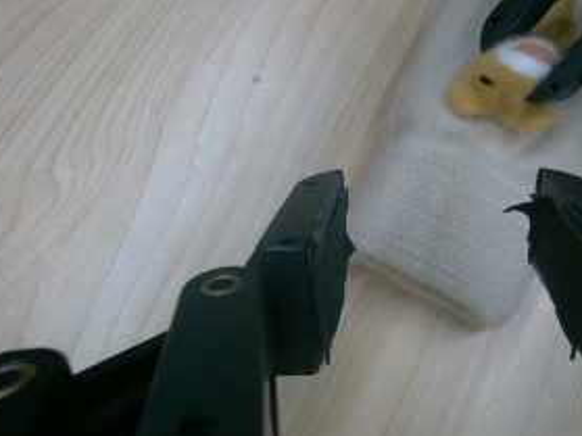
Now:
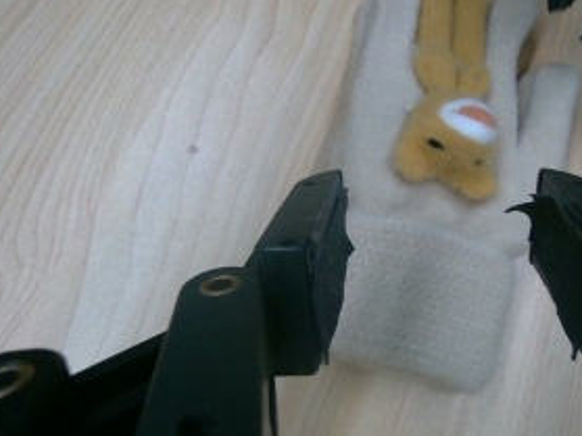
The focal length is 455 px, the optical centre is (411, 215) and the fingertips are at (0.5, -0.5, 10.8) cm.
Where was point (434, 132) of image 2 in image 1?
[487, 68]
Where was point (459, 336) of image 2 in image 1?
[488, 267]
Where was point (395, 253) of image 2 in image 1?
[442, 177]
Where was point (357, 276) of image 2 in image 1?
[403, 191]
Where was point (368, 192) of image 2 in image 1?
[426, 118]
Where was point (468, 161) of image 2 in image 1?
[517, 97]
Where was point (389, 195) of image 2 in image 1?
[444, 123]
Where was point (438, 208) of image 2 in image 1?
[487, 143]
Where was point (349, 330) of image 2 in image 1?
[387, 238]
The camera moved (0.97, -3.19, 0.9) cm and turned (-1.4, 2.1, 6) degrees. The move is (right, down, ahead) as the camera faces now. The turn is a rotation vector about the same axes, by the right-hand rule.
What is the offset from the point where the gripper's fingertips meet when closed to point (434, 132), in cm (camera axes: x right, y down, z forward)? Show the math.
Match in image 1: (487, 68)
Lens distortion: small
With the camera's turn undone = (487, 68) rotated by (1.4, -2.1, -6) degrees = (454, 50)
Disparity in y = 50 - 132 = -82 px
Pixels from centre = 50 - 215 = -165 px
Depth = (focal length × move down - pixels from centre × move ahead) / disparity = (455 × (-3.19) - (-165) × 0.9) / (-82) = (-1451.45 - (-148.5)) / (-82) = -1302.95 / (-82) = 15.9 cm
Right of the camera = (x - centre x) × depth / focal length = (434 - 411) × 15.9 / 455 = 0.8 cm
Down from the camera = (y - centre y) × depth / focal length = (132 - 215) × 15.9 / 455 = -2.9 cm
From the fingertips = (right, down, depth) - fingertips = (0.8, -2.9, 15.9) - (0.5, -0.5, 10.8) = (0.3, -2.4, 5.1) cm
Would the fingertips close on that exact spot? no
